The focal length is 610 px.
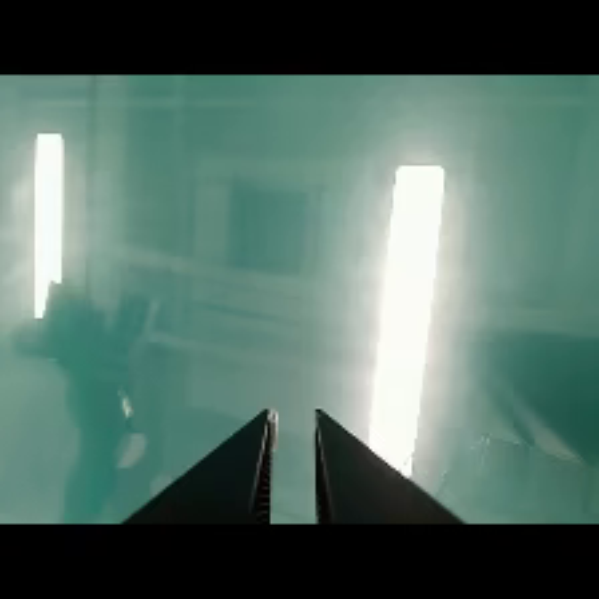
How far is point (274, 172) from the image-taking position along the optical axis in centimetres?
22.4

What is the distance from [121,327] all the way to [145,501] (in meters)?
0.080

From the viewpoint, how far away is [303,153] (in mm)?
216

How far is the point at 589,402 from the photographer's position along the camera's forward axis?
18.0cm

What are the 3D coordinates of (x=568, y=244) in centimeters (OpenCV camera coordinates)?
(8.8, -2.5, 17.6)

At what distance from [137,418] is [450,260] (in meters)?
0.153

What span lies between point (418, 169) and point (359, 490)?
0.384 ft

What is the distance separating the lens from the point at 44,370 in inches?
11.93

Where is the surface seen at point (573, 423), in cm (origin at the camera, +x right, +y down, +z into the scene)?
(9.3, 2.7, 18.2)

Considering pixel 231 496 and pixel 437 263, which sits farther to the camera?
pixel 437 263

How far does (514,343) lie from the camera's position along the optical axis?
188 mm

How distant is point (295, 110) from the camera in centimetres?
21.5

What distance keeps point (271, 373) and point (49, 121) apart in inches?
6.17

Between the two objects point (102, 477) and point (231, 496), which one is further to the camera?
point (102, 477)

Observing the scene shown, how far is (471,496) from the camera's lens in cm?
20.1

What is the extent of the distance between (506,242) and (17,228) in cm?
22.6

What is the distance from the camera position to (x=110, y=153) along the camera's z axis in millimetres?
263

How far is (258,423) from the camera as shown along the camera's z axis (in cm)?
15.5

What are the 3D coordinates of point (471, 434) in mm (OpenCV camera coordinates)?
(69, 33, 199)

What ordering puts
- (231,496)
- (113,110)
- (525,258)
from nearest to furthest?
(231,496) → (525,258) → (113,110)

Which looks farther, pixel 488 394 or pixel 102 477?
pixel 102 477

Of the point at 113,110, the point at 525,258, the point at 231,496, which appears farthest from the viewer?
the point at 113,110

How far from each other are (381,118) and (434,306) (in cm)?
6.3
